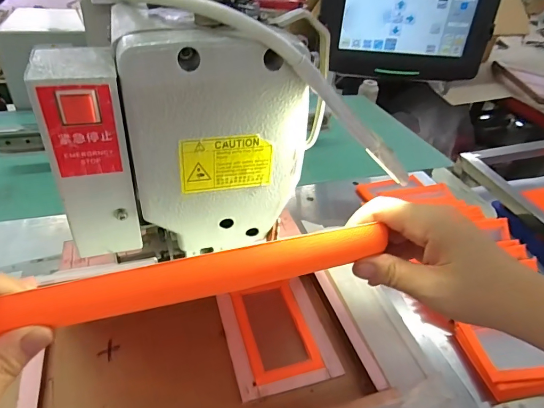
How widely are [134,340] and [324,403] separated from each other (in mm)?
175

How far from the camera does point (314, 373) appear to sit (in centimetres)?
32.5

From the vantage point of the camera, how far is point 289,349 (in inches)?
13.36

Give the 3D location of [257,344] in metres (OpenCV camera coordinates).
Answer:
(-0.014, 0.129, 0.341)

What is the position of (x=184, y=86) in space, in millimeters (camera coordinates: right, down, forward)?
(-49, -66, 207)

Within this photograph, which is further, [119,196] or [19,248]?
[19,248]

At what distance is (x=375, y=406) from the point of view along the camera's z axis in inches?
11.95

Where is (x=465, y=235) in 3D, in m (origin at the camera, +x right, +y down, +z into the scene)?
(0.123, 0.020, 0.240)

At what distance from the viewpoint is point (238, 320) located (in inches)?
14.12

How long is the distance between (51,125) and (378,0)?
381mm

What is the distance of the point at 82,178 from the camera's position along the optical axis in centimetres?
22.1

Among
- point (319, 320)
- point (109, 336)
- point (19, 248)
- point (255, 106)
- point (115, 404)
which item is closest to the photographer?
point (255, 106)

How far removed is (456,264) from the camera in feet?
0.775

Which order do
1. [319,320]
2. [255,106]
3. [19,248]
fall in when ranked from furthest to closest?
1. [19,248]
2. [319,320]
3. [255,106]

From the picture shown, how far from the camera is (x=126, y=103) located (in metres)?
0.204

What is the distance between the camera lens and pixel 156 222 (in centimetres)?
24.9

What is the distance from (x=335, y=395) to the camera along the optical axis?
311mm

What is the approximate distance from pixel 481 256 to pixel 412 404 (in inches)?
6.06

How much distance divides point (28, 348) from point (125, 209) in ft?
0.310

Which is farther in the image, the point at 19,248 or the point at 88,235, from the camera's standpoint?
the point at 19,248

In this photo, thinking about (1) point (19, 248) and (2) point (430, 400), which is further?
(1) point (19, 248)

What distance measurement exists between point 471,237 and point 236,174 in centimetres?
15.5

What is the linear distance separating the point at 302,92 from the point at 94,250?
0.176 meters
